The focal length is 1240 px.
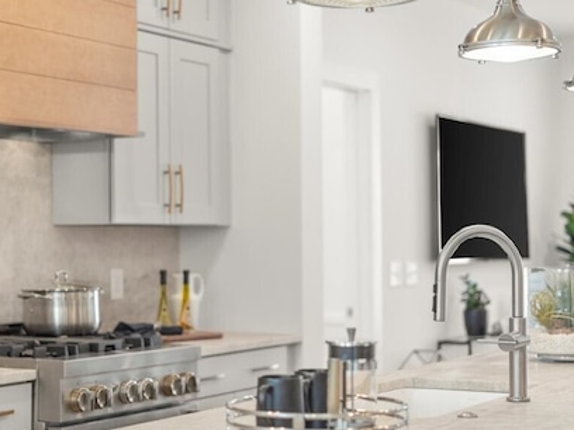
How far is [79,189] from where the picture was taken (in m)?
4.85

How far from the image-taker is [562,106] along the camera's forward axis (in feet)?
30.2

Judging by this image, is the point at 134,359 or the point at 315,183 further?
the point at 315,183

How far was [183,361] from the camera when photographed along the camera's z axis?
4.47 m

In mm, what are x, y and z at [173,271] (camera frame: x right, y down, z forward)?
(-509, 256, 5559)

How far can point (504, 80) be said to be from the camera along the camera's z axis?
8344mm

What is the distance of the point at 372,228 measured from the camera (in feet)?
22.1

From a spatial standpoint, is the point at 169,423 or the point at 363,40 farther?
the point at 363,40

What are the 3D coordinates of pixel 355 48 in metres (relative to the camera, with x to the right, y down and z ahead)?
(0.36, -0.88, 6.54)

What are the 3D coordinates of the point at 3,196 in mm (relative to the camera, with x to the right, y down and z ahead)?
(-1069, -72, 4657)

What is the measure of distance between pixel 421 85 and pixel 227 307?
7.90 ft

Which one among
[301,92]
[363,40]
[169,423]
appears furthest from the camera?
[363,40]

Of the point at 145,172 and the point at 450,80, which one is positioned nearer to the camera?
the point at 145,172

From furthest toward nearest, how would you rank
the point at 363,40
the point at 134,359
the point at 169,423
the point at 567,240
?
the point at 567,240
the point at 363,40
the point at 134,359
the point at 169,423

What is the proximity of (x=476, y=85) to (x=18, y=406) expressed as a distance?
4792 mm

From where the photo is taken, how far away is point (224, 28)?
5.43 metres

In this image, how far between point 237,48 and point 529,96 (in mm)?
3829

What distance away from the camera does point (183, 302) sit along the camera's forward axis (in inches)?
205

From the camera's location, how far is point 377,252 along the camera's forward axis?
6.74m

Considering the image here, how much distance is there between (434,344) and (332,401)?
16.5ft

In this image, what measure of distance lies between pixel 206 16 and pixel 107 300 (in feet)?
4.20

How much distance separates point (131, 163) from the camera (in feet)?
16.0

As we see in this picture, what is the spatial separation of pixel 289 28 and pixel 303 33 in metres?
0.07
